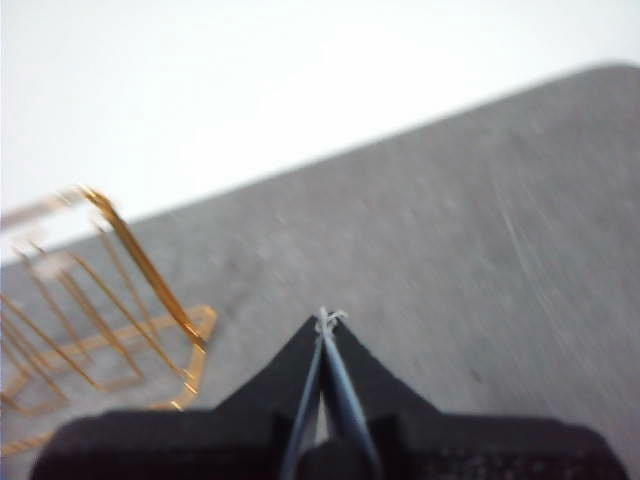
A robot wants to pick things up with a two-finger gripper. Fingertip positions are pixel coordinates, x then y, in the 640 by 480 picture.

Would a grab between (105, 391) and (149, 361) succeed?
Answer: No

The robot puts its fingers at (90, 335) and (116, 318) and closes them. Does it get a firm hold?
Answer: Yes

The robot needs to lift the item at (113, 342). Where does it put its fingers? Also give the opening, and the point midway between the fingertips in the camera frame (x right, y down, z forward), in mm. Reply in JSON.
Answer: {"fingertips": [[99, 345], [122, 329]], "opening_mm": 27, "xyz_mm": [-233, 107, 487]}

